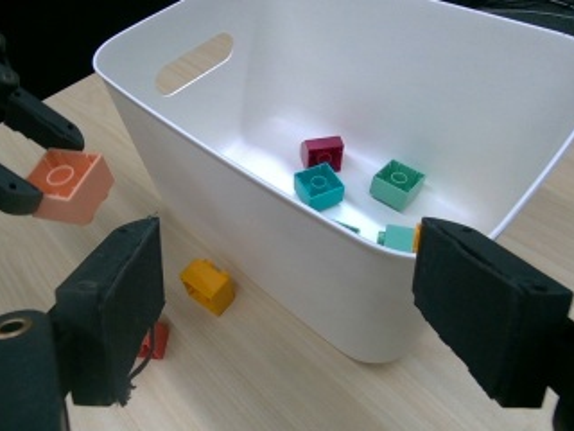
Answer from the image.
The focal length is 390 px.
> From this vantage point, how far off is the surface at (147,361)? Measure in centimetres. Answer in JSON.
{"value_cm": 25.9}
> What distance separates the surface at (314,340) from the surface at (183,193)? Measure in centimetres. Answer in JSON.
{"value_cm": 13.6}
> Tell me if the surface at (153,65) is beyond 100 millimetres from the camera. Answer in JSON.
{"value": true}
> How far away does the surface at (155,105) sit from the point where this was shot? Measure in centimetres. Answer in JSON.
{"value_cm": 30.3}
